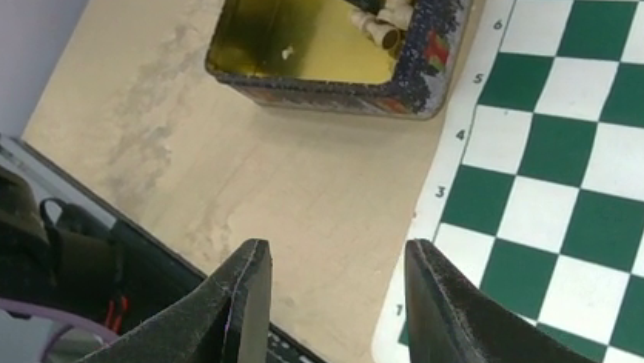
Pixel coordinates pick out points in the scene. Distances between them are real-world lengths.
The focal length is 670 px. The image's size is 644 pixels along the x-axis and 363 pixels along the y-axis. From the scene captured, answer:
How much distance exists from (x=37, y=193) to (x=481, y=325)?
25.37 inches

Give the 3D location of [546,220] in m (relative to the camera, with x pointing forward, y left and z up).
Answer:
(0.355, -0.120, -0.021)

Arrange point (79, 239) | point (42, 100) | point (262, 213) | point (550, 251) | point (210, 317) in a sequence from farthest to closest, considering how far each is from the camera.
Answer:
point (42, 100), point (79, 239), point (262, 213), point (550, 251), point (210, 317)

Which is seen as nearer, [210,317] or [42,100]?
[210,317]

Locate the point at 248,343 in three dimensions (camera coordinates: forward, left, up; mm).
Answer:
(109, 12, -26)

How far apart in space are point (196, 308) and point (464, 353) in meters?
0.04

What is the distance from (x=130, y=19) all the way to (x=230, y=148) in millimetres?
231

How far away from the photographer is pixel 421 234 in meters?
0.40

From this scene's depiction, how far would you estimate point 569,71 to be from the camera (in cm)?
37.2

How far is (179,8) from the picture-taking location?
2.039 feet

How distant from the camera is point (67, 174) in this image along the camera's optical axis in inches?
25.78

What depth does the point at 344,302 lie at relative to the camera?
1.371 ft

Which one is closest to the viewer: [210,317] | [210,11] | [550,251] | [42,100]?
[210,317]

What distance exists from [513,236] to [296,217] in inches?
6.18

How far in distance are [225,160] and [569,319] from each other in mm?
288

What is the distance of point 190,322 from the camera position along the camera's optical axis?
96 millimetres

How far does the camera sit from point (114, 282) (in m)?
0.52

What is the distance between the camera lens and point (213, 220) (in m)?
0.51

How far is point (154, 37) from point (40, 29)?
18.4cm

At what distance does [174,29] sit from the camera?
2.020 feet

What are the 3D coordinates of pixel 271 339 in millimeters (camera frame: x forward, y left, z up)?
(439, 33, -103)

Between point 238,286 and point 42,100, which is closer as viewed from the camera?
point 238,286

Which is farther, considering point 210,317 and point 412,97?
point 412,97
